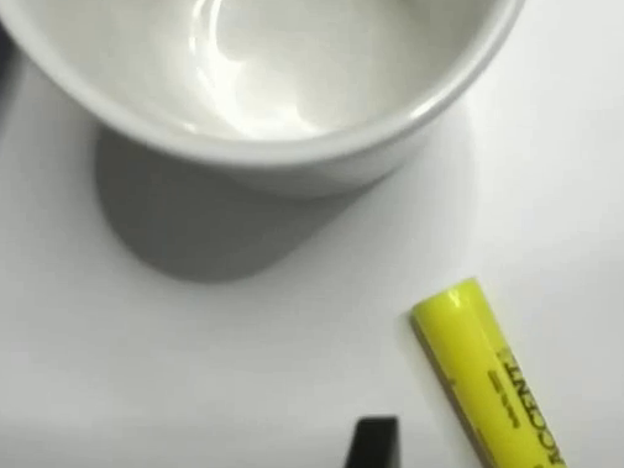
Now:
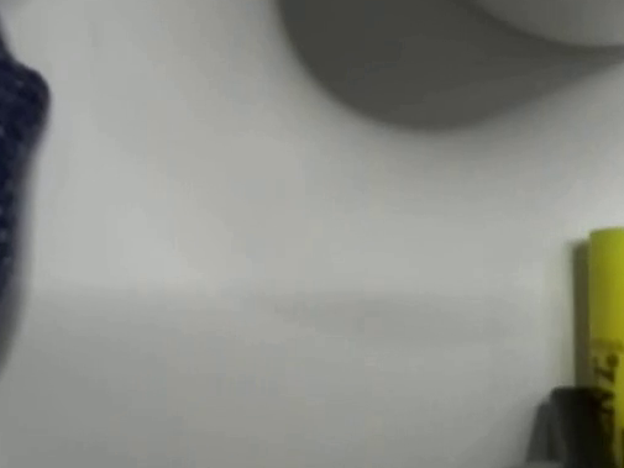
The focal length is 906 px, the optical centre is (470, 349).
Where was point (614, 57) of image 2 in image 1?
[354, 195]
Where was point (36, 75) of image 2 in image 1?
out of view
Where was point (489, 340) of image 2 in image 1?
[324, 414]
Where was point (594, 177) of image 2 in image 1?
[368, 279]
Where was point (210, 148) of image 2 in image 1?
[86, 333]
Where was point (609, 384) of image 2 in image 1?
moved
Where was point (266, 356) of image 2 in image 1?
out of view
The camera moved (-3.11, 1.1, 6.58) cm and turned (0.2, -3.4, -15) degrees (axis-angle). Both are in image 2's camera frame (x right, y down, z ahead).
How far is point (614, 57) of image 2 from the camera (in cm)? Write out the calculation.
Same point in image 1: (354, 195)
Lens distortion: small
Corrected for the turn = (354, 195) rotated by (-0.2, 3.4, 15) degrees = (451, 181)
Parallax in x = 451 - 614 = -163 px
Pixels from centre = 451 - 470 = -19 px
Depth = (focal length × move right - pixels from centre × move ahead) / parallax = (906 × (-3.11) - (-19) × 6.58) / (-163) = (-2817.66 - (-125.02)) / (-163) = -2692.64 / (-163) = 16.5 cm
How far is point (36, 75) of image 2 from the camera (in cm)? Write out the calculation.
Same point in image 1: out of view, so can't triangulate
Depth by eye ≈ 16.0 cm
